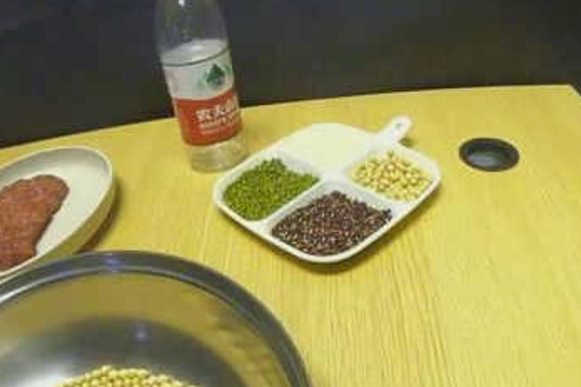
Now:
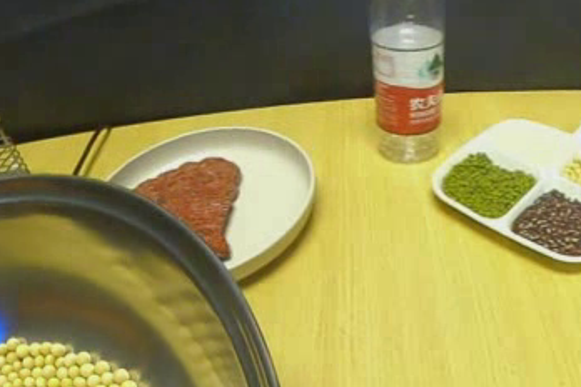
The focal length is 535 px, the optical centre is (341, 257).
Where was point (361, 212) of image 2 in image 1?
[152, 220]
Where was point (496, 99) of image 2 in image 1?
[323, 105]
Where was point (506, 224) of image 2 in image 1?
[267, 226]
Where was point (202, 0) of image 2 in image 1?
[49, 31]
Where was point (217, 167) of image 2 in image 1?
[45, 183]
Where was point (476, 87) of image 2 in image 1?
[305, 95]
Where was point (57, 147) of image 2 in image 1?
out of view
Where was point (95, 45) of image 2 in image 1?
out of view
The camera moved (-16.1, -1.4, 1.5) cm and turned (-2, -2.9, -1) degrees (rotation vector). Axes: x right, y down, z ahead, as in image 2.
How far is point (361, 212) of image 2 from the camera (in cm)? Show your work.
Same point in image 1: (152, 220)
Lens distortion: too large to triangulate
Estimated depth ≈ 45.0 cm
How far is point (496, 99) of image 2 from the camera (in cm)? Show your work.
Same point in image 1: (323, 105)
Lens distortion: too large to triangulate
Estimated depth ≈ 56.4 cm
